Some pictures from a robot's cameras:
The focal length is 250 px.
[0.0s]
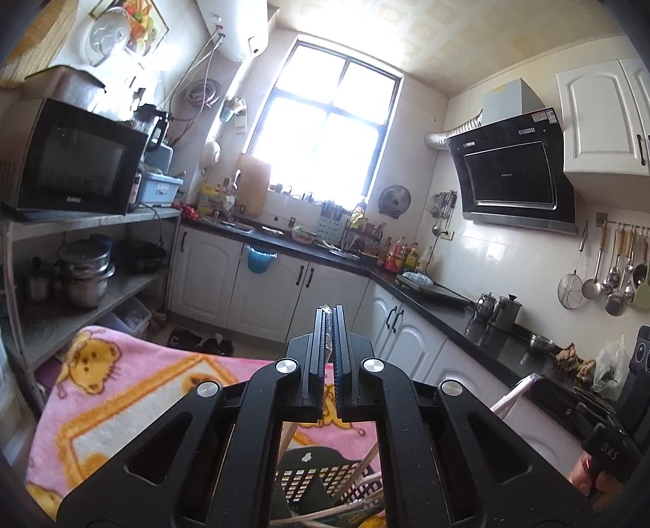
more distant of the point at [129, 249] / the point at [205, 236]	The point at [205, 236].
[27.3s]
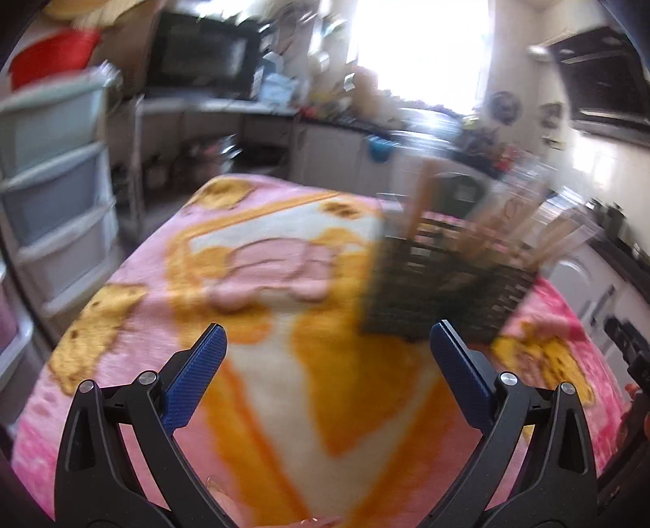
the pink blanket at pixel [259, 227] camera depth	0.39 m.
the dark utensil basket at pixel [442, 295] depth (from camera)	0.21 m.
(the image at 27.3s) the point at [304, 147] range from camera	1.48 m.
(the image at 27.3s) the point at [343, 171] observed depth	1.50 m.
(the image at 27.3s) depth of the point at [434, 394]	0.18 m.
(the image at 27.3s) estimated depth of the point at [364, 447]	0.14 m.
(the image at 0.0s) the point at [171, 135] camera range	1.32 m.
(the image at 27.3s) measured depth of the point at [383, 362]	0.21 m.
